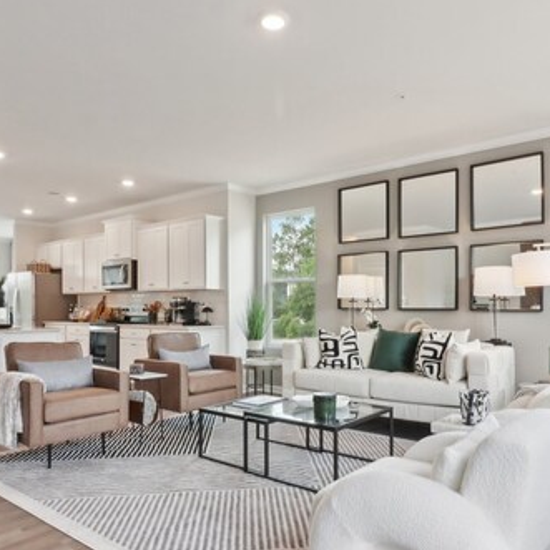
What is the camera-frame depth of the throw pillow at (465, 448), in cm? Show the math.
Edge pixels: (491, 414), (444, 486)
True size across the line of sight: about 27.1 cm
Size in pixels = sqrt((491 - 444)^2 + (486 - 414)^2) = 86 px
Focal length: about 520 px
Distance from the camera = focal length * true size / size in pixels = 520 * 27.1 / 86 = 163.9 cm
